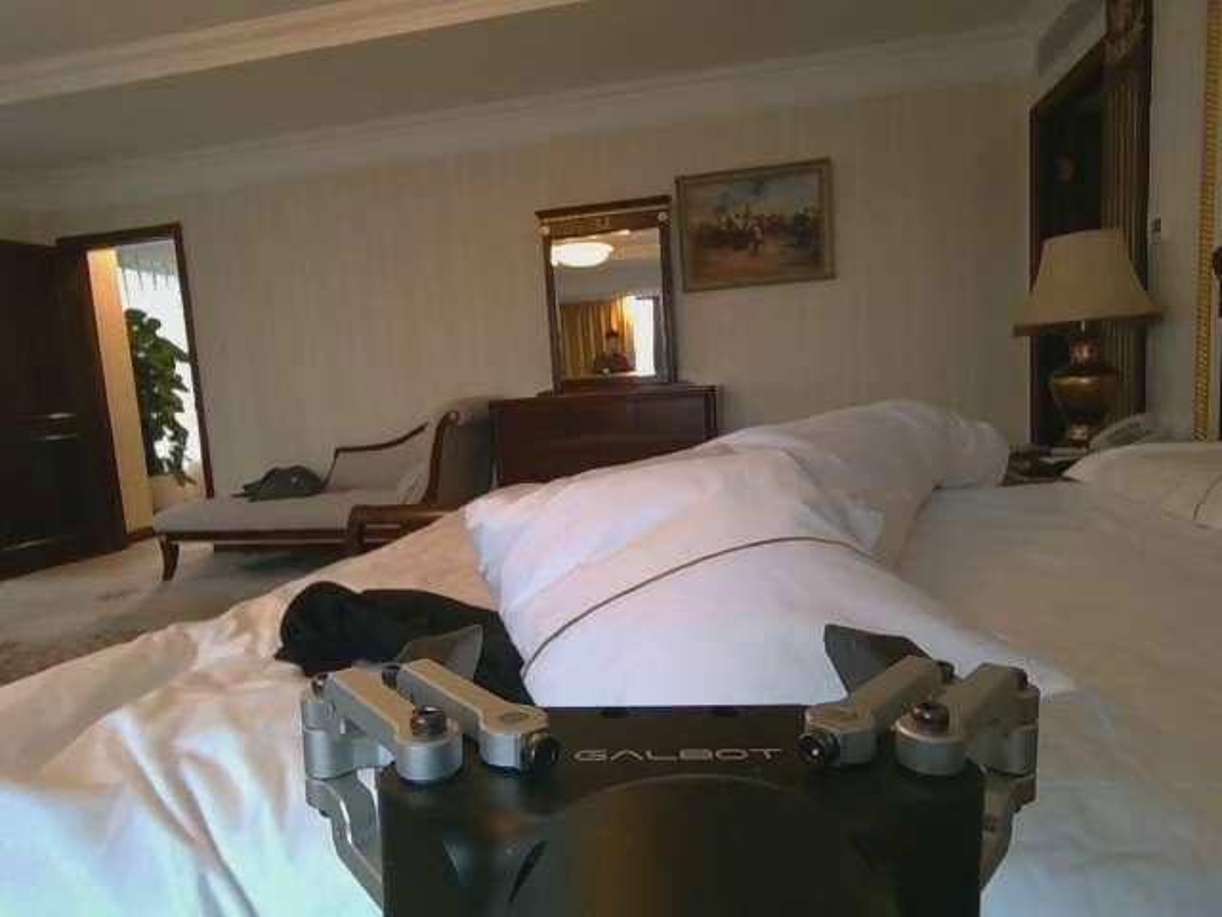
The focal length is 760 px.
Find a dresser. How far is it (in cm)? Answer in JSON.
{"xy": [554, 434], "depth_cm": 366.7}
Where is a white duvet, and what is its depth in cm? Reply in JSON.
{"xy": [149, 753], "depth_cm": 68.3}
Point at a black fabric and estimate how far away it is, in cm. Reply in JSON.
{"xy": [333, 629], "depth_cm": 83.2}
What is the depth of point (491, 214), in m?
4.017
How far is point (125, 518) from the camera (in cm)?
478.2
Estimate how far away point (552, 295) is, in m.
3.983
